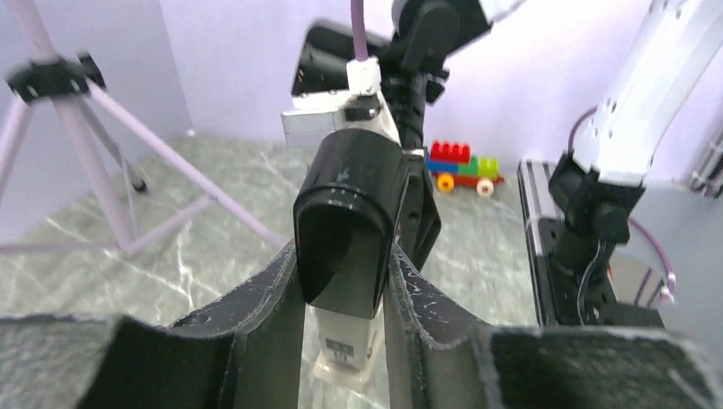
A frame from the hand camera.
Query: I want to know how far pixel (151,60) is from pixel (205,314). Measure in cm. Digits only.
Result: 82.6
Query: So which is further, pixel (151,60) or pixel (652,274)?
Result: pixel (151,60)
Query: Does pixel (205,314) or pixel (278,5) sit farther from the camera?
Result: pixel (278,5)
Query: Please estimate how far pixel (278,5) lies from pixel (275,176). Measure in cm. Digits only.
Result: 30.4
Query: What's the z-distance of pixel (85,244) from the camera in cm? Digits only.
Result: 53.6
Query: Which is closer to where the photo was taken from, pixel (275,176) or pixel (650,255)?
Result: pixel (650,255)
